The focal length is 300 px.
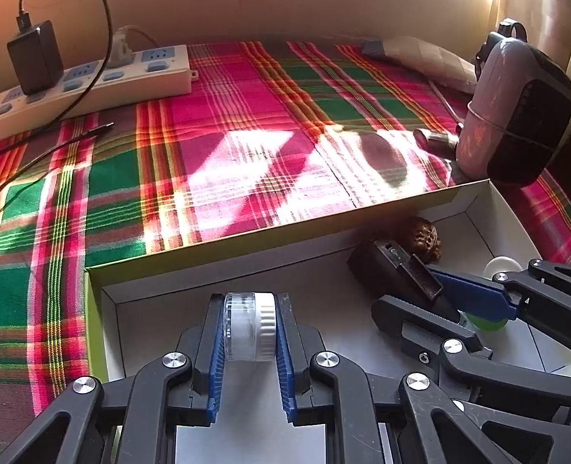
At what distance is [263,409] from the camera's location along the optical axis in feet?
0.353

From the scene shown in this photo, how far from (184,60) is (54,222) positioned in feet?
0.597

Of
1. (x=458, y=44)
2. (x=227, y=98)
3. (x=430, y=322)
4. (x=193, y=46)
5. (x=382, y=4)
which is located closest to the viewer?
(x=430, y=322)

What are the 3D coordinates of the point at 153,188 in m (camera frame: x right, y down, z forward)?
(-0.080, -0.027, 0.167)

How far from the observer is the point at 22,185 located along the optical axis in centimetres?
15.2

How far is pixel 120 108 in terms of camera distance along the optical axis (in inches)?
8.41

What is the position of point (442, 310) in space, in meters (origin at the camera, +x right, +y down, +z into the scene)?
(0.073, 0.036, 0.120)

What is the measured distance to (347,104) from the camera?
261 mm

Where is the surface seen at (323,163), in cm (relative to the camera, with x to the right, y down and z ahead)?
(2.7, -4.7, 20.0)

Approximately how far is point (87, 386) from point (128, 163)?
15.5cm

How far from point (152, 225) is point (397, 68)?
1.250 feet

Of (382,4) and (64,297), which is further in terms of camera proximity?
(382,4)

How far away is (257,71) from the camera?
277mm

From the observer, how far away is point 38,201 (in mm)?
147

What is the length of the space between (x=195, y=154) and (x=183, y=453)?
0.174 metres

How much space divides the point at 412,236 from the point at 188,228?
119 millimetres

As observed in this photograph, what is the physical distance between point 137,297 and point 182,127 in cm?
13.9

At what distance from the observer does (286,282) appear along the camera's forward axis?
142 millimetres

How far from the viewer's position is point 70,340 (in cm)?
10.6

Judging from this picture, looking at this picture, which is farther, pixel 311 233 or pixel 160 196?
pixel 160 196

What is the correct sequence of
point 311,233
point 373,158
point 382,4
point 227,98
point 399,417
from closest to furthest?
point 399,417
point 311,233
point 373,158
point 227,98
point 382,4

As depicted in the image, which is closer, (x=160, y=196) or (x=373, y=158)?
(x=160, y=196)

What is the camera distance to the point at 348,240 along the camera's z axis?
0.489ft
